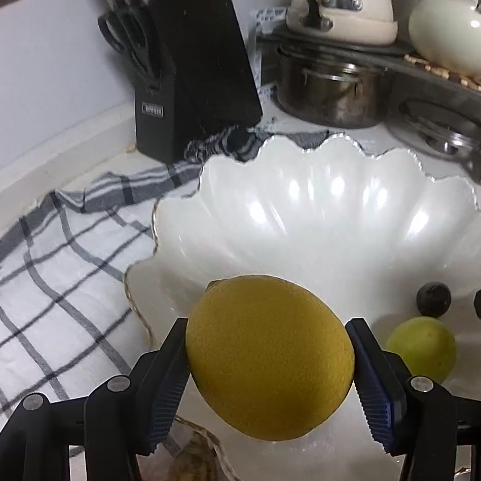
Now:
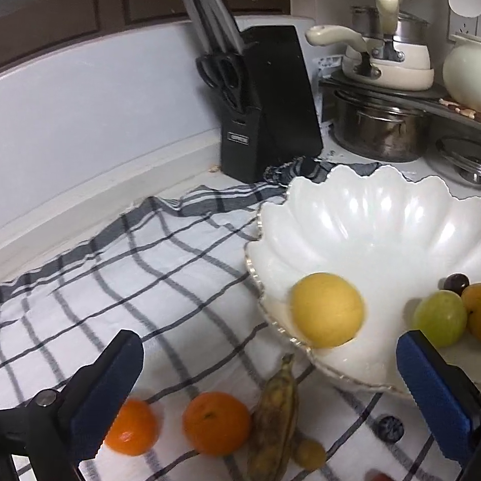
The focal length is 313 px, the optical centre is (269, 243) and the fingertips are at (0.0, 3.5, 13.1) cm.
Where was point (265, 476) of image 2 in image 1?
out of view
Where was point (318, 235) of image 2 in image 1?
[244, 231]
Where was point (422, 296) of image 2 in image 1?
[390, 312]
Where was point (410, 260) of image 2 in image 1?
[372, 258]
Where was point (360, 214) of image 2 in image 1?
[303, 200]
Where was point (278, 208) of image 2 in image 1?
[184, 202]
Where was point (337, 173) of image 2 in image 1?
[271, 147]
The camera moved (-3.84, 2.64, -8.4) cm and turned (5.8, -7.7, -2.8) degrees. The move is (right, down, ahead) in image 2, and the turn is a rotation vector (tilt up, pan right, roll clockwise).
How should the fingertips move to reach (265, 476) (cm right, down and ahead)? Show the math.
Same point in image 1: out of view, so can't triangulate
Depth ≈ 15.7 cm
Right of the camera ≈ -0.2 cm
Down from the camera ≈ 14.7 cm
From the fingertips = (right, down, depth) − fingertips = (-0.2, 14.7, 15.7) − (0.0, 3.5, 13.1) = (-0.2, 11.2, 2.6) cm
Would closing now pinch that exact spot? no
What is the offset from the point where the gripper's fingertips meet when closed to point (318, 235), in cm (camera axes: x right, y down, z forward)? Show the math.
Same point in image 1: (244, 231)
Lens distortion: small
Without the rotation = (244, 231) rotated by (-5.8, 7.7, 2.8) degrees = (286, 263)
Disparity in x = 286 − 318 = -32 px
Pixels from centre = 286 − 269 = 17 px
Depth = (focal length × move right − pixels from centre × move ahead) ÷ disparity = (313 × (-3.84) − 17 × (-8.4)) ÷ (-32) = (-1201.92 − (-142.8)) ÷ (-32) = -1059.12 ÷ (-32) = 33.1 cm
Right of the camera = (x − centre x) × depth ÷ focal length = (318 − 269) × 33.1 ÷ 313 = 5.2 cm
Down from the camera = (y − centre y) × depth ÷ focal length = (235 − 243) × 33.1 ÷ 313 = -0.8 cm
From the fingertips = (right, down, depth) − fingertips = (5.2, -0.8, 33.1) − (0.0, 3.5, 13.1) = (5.2, -4.3, 20.0) cm
Would closing now pinch that exact spot? no
